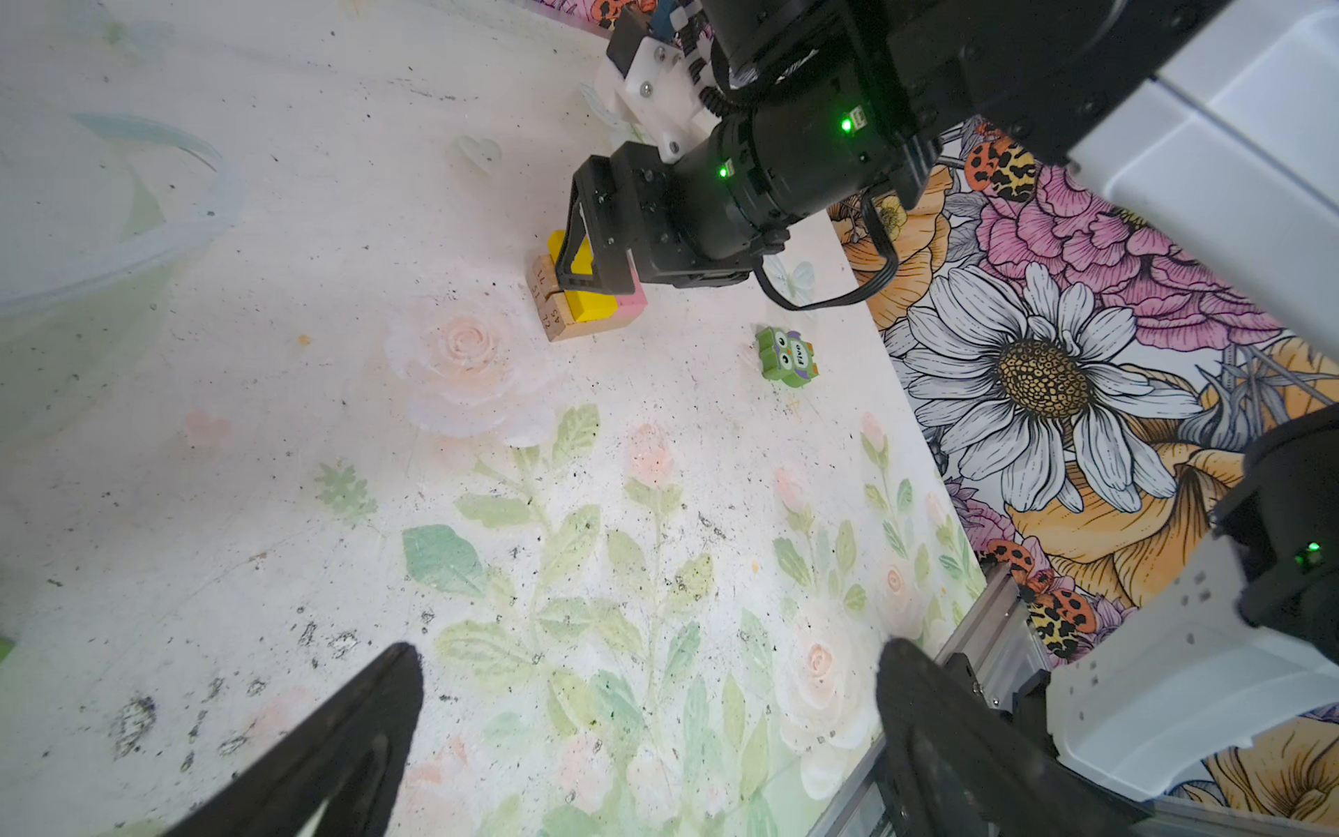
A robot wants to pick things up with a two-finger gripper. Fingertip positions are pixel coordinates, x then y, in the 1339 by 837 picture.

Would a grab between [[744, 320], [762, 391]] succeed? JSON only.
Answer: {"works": false, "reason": "misses"}

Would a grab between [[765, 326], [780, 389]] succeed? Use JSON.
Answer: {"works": true}

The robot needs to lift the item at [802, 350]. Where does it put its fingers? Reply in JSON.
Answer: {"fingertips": [[766, 325], [782, 392]]}

